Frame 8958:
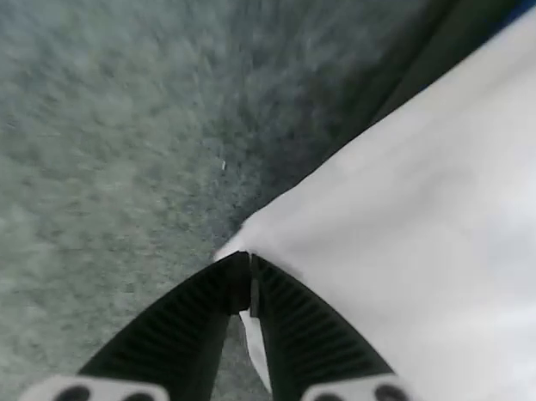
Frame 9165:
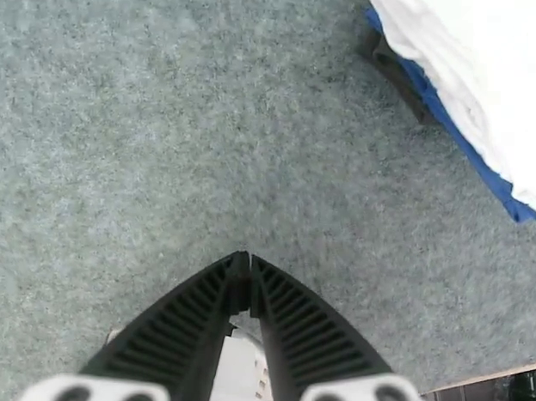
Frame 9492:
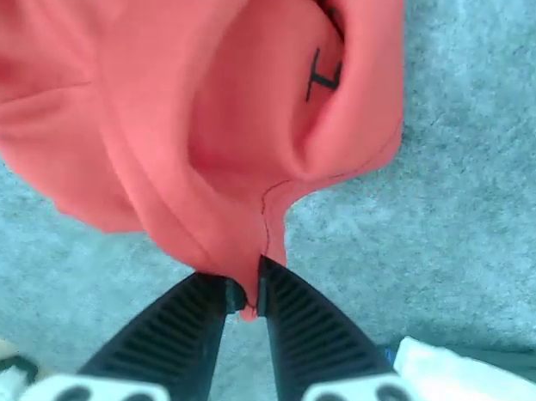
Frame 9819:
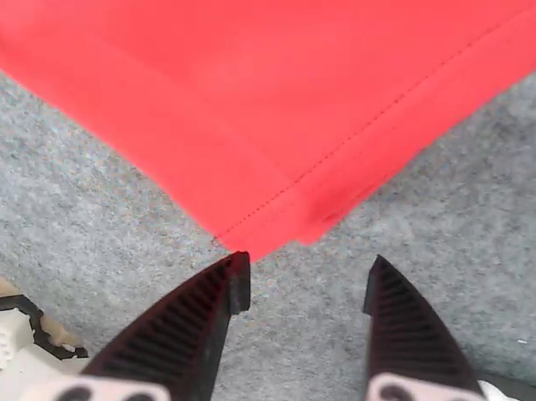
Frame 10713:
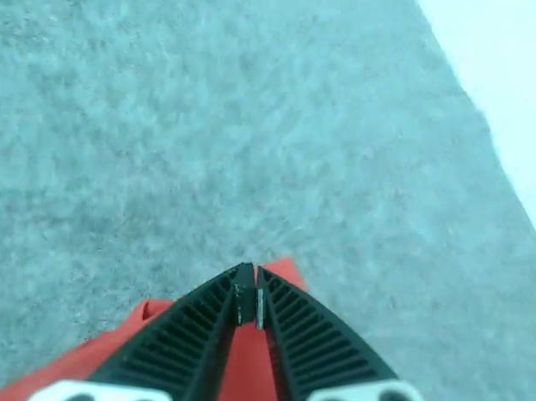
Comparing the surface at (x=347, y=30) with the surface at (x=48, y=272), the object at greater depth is the surface at (x=347, y=30).
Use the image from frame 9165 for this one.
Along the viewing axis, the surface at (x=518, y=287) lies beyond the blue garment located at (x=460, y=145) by 58 millimeters.
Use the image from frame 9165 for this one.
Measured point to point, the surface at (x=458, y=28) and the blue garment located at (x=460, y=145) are 56 millimeters apart.
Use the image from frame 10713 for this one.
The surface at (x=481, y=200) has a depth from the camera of 273 millimeters.
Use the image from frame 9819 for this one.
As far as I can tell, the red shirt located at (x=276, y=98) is 137 millimeters from the camera.
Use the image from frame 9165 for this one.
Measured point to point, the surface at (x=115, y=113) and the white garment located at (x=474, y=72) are 177 millimeters apart.
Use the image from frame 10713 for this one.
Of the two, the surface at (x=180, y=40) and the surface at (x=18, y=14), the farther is the surface at (x=180, y=40).
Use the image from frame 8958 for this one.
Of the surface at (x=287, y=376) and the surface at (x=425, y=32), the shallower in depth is the surface at (x=287, y=376).
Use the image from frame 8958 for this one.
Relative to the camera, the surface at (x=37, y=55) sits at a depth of 128 millimeters.
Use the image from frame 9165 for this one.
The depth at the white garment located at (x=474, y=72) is 156 millimeters.
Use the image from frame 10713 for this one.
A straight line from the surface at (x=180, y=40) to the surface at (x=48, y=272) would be 133 millimeters long.
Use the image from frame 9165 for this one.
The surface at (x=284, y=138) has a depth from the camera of 219 millimeters.
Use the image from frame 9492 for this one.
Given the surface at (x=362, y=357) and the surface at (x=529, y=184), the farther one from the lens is the surface at (x=529, y=184).
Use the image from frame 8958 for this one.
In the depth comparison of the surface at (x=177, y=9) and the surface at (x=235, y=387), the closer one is the surface at (x=177, y=9).
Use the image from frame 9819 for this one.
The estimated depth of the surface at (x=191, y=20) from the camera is 128 millimeters.
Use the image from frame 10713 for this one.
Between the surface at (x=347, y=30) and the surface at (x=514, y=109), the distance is 145 millimeters.
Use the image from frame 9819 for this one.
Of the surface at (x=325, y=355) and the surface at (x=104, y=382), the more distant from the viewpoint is the surface at (x=325, y=355).
